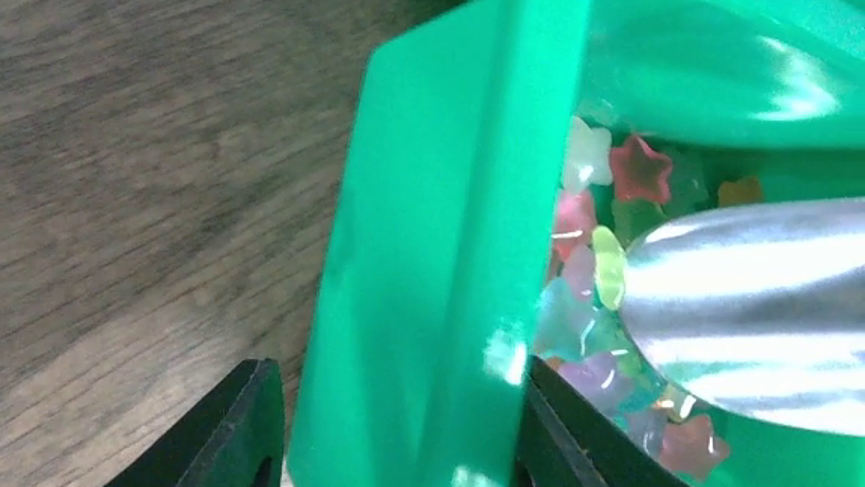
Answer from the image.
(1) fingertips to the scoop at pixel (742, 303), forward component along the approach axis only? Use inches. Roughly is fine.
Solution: Roughly 2in.
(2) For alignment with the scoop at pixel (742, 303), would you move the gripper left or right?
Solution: Right, no doubt.
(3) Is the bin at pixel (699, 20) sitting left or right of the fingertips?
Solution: From what I can see, right.
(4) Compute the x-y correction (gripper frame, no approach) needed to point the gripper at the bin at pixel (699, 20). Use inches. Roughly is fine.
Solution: It's 2in to the right and 2in up.
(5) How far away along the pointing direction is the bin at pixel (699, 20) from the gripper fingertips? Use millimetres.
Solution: It's 18mm.
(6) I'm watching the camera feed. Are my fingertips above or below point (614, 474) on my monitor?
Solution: The fingertips appear above point (614, 474) in the image.
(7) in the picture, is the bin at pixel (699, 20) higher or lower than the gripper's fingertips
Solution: The bin at pixel (699, 20) is higher in the picture.
